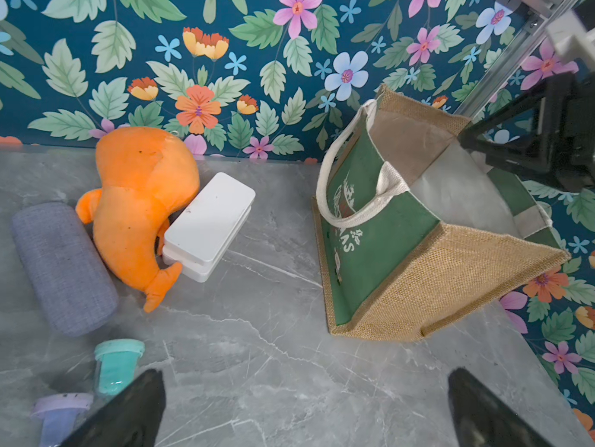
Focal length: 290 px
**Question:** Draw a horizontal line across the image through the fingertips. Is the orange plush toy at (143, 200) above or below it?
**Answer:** Above.

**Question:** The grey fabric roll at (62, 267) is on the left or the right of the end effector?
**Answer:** Left.

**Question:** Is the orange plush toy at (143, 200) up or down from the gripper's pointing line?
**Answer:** Down.

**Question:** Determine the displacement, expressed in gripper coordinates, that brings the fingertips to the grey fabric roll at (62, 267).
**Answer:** Left by 25.6 centimeters / down by 9.0 centimeters / forward by 18.4 centimeters.

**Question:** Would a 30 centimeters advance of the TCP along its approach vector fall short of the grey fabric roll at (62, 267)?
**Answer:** No.

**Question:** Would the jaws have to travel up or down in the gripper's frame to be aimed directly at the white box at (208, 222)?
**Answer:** Down.

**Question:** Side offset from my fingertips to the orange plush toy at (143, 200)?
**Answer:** Left by 20.0 centimeters.

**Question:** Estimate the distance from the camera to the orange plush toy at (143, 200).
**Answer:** Roughly 34.9 centimeters.

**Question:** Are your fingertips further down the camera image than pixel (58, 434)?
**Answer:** No.

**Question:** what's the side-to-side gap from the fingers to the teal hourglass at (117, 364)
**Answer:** Left by 18.8 centimeters.

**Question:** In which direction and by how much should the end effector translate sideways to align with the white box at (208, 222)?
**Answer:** Left by 13.4 centimeters.

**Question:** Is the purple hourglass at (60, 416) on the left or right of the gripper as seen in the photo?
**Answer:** Left.

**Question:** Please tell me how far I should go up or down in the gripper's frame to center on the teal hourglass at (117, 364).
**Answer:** Down by 16.0 centimeters.

